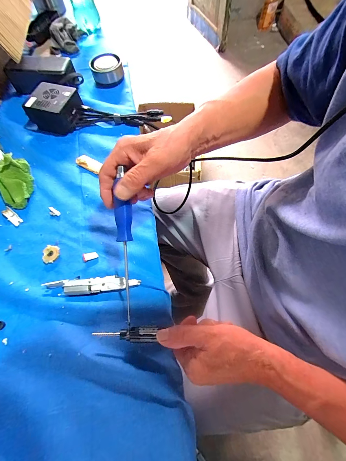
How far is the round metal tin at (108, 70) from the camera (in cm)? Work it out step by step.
Opposite edges: (90, 69), (123, 69)
Physical span ≈ 7.3 cm
Span in pixels = 123 - 90 = 33 px
Focal length ≈ 230 px
Depth = focal length * physical span / span in pixels = 230 * 7.3 / 33 = 50.9 cm
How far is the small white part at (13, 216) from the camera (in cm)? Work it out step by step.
Opposite edges: (4, 209), (20, 224)
Physical span ≈ 3.5 cm
Span in pixels = sqrt((20 - 4)^2 + (224 - 209)^2) = 22 px
Depth = focal length * physical span / span in pixels = 230 * 3.5 / 22 = 36.6 cm
